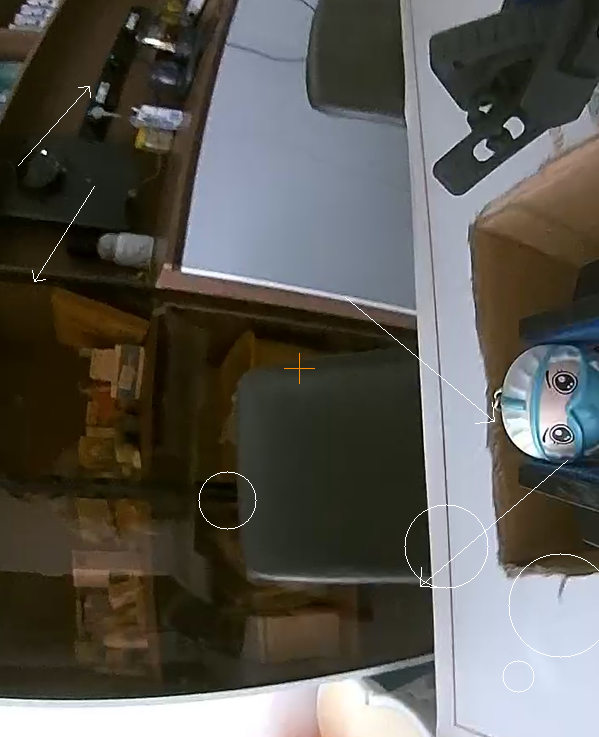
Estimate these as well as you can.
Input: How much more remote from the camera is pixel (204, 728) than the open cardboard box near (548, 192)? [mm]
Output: Around 876 millimetres, I think.
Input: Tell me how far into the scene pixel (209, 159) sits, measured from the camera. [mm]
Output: Roughly 1070 millimetres.
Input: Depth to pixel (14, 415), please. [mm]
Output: Estimated at 1015 millimetres.
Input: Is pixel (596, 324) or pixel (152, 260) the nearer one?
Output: Pixel (596, 324) is the nearer one.
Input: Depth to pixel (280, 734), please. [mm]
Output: 1232 millimetres, roughly.
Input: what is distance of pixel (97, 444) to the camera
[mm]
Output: 1149 millimetres.
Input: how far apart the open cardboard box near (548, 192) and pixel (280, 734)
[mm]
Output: ~1500 millimetres
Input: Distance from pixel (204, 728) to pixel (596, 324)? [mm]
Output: Estimated: 1493 millimetres.
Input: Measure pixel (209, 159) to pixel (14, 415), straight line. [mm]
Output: ~683 millimetres
